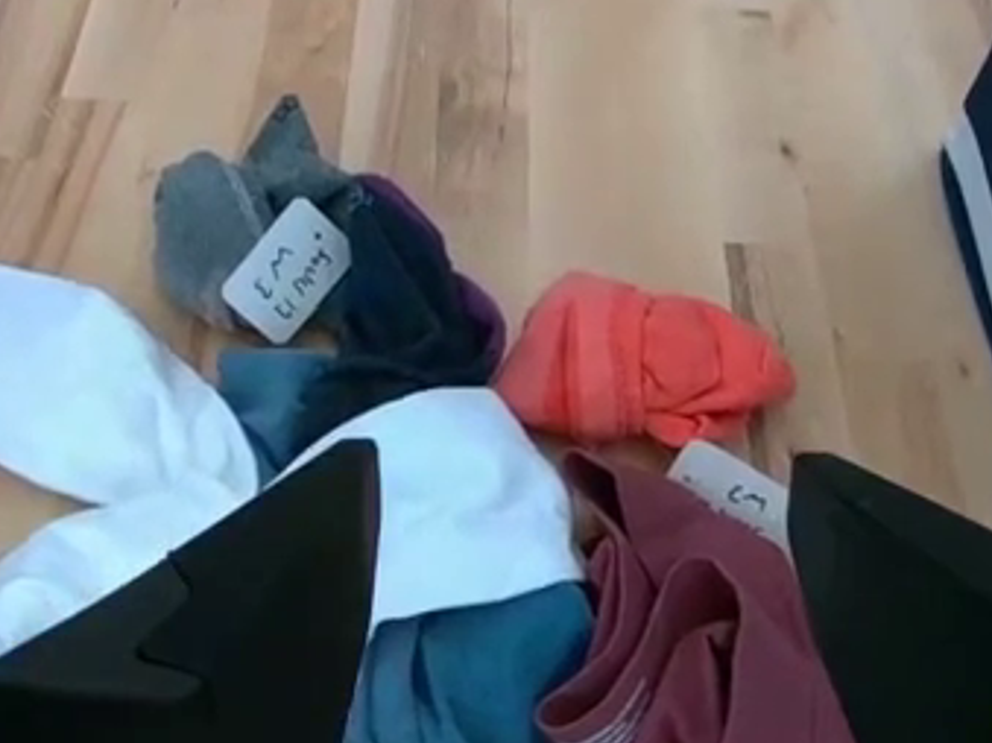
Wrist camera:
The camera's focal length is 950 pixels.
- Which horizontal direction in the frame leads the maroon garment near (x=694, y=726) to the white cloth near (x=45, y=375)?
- Left.
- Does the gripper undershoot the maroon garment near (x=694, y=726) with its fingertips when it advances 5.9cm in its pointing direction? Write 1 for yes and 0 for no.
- 1
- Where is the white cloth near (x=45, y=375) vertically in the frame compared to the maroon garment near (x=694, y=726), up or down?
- Up.
